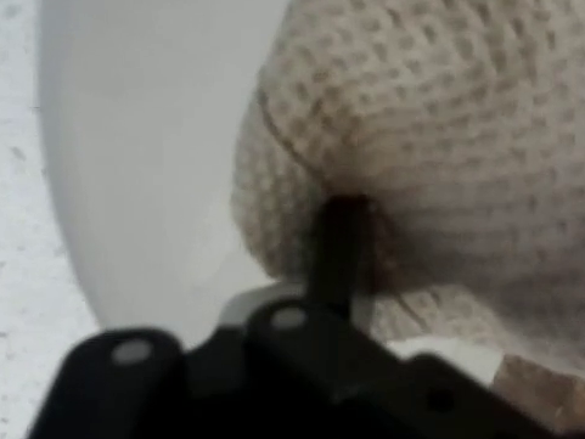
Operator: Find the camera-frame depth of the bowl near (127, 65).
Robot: 20.2 cm
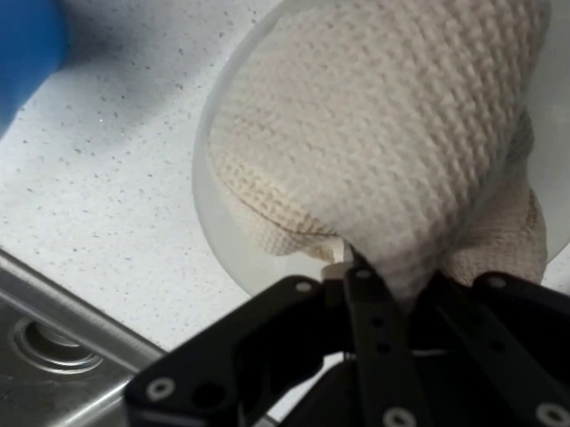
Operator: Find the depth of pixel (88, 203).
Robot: 30.2 cm
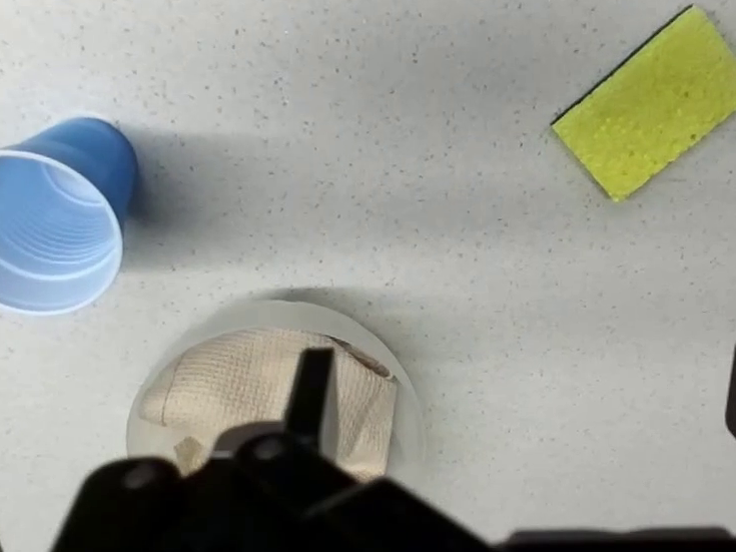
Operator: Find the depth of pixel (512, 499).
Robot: 64.7 cm
